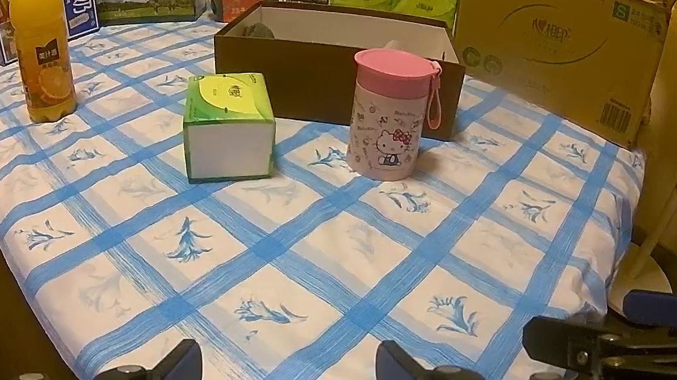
Question: To place the orange juice bottle at the green tissue pack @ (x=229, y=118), would a person move it down or up in the picture?
(a) down (b) up
Answer: (a)

Question: The pink-lidded Hello Kitty cup @ (x=396, y=85) needs to end up where the dark brown box @ (x=309, y=68) is; how far left/right, up/down and forward/back should it go by the camera's axes?
(a) right: 0.087 m, then down: 0.064 m, then forward: 0.123 m (b) right: 0.087 m, then up: 0.064 m, then forward: 0.123 m (c) left: 0.087 m, then up: 0.064 m, then forward: 0.123 m (d) left: 0.087 m, then down: 0.064 m, then forward: 0.123 m
Answer: (c)

Question: Relative position in the image: is the dark brown box @ (x=309, y=68) right or left of the orange juice bottle?
(a) right (b) left
Answer: (a)

Question: Is the green tissue pack more than 0.18 m in width?
(a) Yes (b) No
Answer: (b)

Question: Imagine someone sliding the pink-lidded Hello Kitty cup over to the green tissue pack. Right or left, in the image?
(a) right (b) left
Answer: (b)

